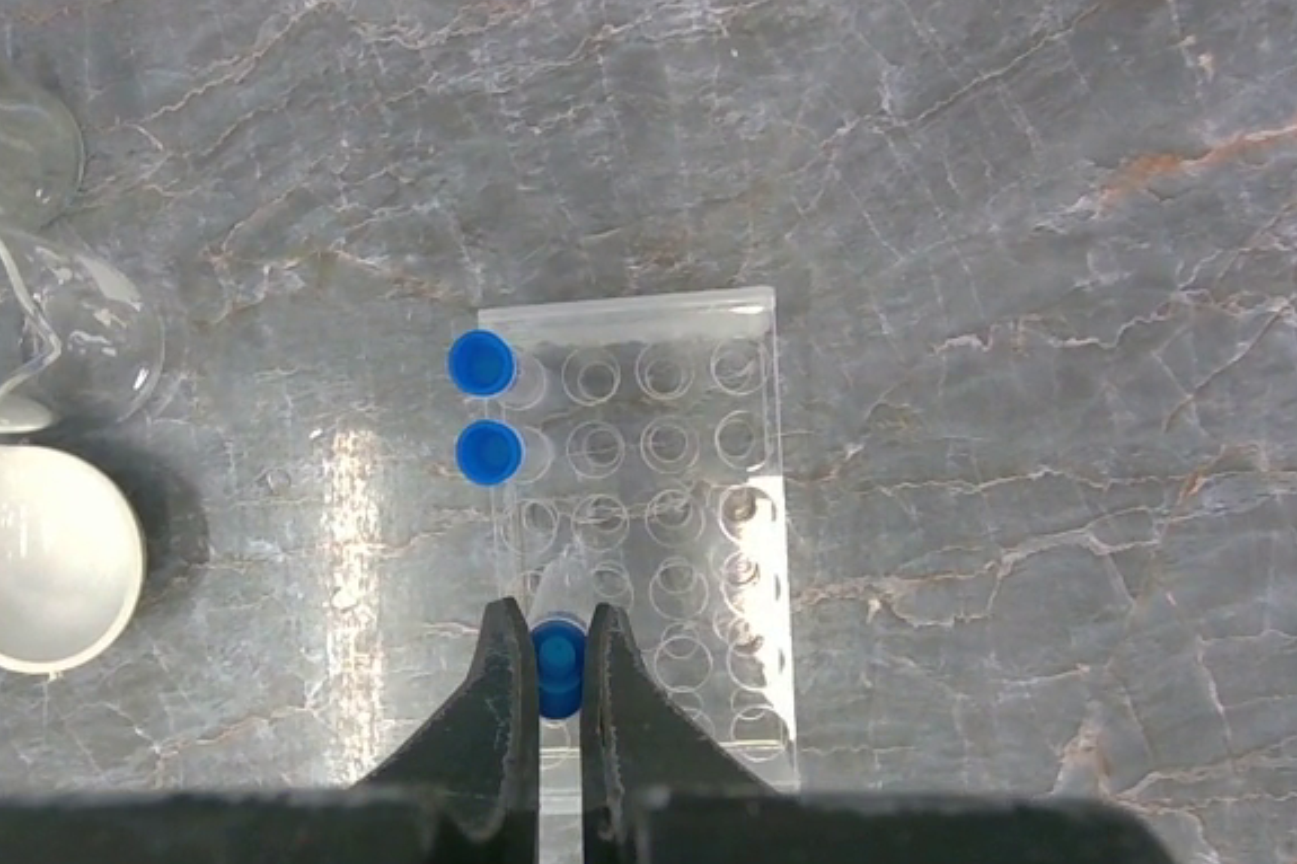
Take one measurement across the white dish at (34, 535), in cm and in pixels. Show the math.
Real size ≈ 6.5 cm
Edges: (38, 447), (38, 673)
Size in pixels = 673 − 447 = 226 px
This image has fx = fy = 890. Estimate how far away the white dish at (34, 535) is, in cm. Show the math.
Distance = focal length × real size / size in pixels = 890 × 6.5 / 226 = 25.6 cm
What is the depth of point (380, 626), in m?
0.267
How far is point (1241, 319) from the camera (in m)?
0.242
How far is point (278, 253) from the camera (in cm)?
26.2
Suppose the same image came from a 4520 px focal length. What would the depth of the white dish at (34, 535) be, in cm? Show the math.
Distance = focal length × real size / size in pixels = 4520 × 6.5 / 226 = 130.0 cm
